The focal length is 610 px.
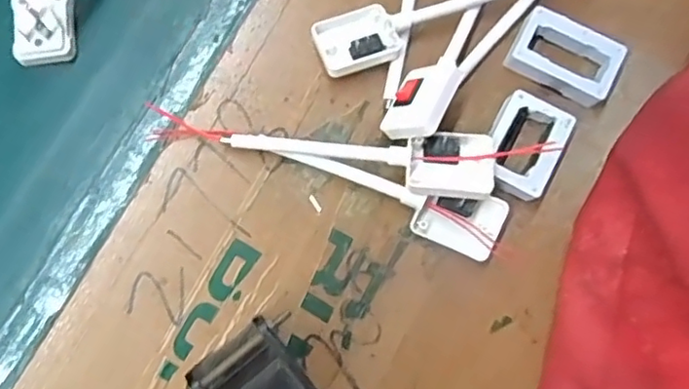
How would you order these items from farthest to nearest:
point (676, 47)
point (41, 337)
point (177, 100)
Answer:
point (676, 47), point (177, 100), point (41, 337)

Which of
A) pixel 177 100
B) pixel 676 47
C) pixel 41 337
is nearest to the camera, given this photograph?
pixel 41 337

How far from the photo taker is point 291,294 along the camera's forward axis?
1.193 ft

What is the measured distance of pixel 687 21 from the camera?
426 mm

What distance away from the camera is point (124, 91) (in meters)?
0.37

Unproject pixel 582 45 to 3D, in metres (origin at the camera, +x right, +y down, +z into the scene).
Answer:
(0.144, -0.093, 0.401)

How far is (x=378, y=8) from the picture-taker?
0.39m

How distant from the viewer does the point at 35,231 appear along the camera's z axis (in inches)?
13.89

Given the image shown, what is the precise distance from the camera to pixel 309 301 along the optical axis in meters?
0.36

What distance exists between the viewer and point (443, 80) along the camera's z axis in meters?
0.37

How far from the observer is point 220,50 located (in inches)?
15.23

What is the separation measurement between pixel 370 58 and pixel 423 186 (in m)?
0.09

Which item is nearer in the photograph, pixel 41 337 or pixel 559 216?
pixel 41 337

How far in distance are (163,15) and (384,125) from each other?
161 millimetres

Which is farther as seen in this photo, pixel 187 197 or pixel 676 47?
pixel 676 47

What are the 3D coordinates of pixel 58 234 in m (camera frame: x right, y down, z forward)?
(-0.176, 0.025, 0.354)

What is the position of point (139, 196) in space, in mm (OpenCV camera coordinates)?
(-126, 1, 361)

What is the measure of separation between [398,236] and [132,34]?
212 millimetres

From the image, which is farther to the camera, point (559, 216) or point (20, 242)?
point (559, 216)

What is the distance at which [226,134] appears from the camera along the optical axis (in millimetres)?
371

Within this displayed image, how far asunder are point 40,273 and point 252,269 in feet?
0.42

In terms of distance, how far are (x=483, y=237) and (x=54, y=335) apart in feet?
0.84

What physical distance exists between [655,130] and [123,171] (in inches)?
11.45
